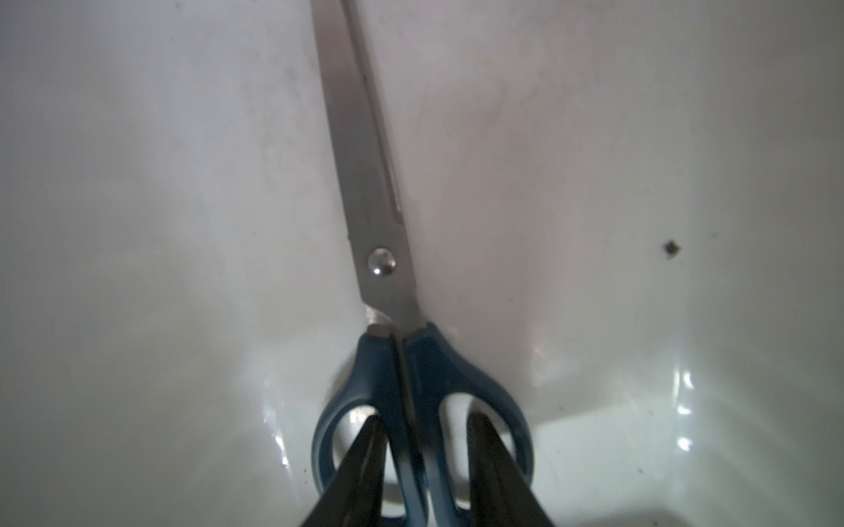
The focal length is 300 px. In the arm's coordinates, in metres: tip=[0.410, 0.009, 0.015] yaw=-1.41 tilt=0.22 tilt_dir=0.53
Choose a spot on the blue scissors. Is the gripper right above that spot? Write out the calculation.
Blue scissors: pixel (409, 370)
Spot straight below the gripper: (421, 430)
Error right in the picture: about -0.004 m
Error up in the picture: about 0.020 m
Picture right, in the arm's axes = (cos(yaw), sin(yaw)) = (cos(-1.41), sin(-1.41)) = (0.160, -0.987)
Picture up, in the arm's axes = (-sin(yaw), cos(yaw)) = (0.987, 0.160)
Move = error right * picture right + error up * picture up = -0.004 * (0.160, -0.987) + 0.020 * (0.987, 0.160) = (0.019, 0.007) m
Goal = tip + move = (0.410, 0.009) + (0.019, 0.007) = (0.429, 0.016) m
Length of the move = sqrt(0.019^2 + 0.007^2) = 0.02025 m
Lined up (within 0.02 m)? 0.02025 >= 0.02, so no
